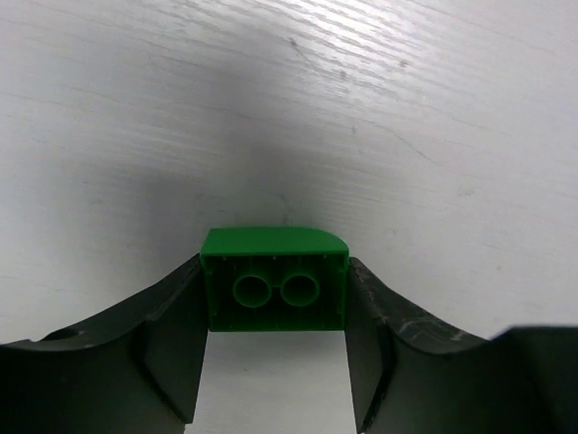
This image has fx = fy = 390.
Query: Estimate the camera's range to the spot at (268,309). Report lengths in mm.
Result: Roughly 134 mm
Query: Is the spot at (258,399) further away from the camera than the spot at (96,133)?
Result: Yes
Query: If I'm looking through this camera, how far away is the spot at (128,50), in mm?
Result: Roughly 120 mm
